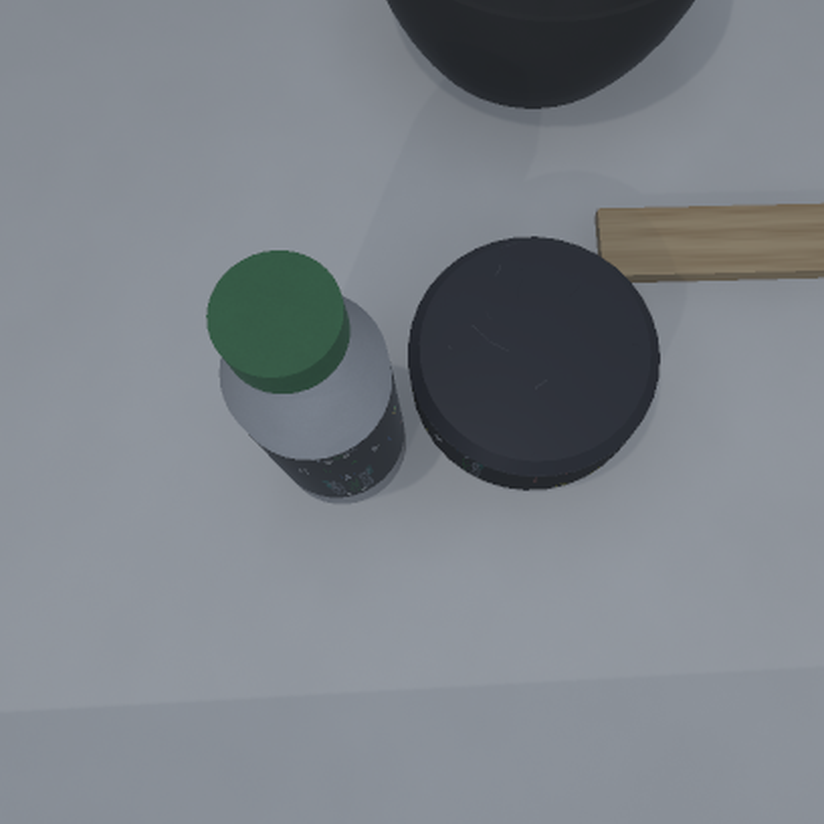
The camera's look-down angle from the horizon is 75°.
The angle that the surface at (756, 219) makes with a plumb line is 90°.
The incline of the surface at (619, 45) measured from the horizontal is 83°.
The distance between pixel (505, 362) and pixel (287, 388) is 4 in.
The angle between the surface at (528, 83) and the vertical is 15°.
